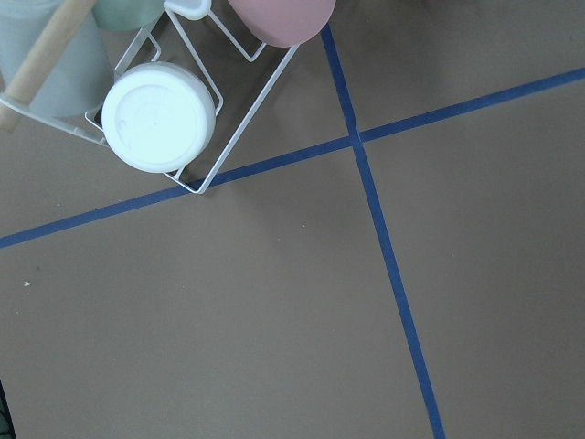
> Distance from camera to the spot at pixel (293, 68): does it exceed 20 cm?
Yes
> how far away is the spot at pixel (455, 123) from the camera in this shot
Around 38.3 cm
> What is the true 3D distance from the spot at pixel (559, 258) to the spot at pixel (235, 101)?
Around 32.6 cm
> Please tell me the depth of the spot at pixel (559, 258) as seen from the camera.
Around 37.7 cm
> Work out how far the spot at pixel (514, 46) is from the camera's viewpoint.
Around 37.7 cm
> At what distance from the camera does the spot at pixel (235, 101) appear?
Around 39.8 cm
